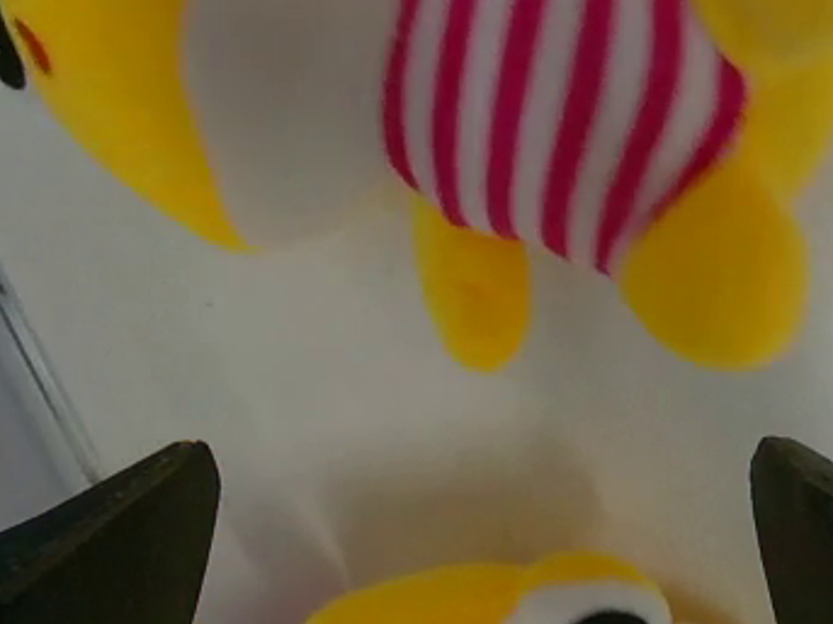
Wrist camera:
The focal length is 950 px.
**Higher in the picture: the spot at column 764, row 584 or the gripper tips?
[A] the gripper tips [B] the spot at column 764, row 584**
A

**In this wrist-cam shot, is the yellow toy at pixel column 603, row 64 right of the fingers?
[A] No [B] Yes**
B

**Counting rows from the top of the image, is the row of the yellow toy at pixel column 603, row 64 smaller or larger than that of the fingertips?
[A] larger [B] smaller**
B

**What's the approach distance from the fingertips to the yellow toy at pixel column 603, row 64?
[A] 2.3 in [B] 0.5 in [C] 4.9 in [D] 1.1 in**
A

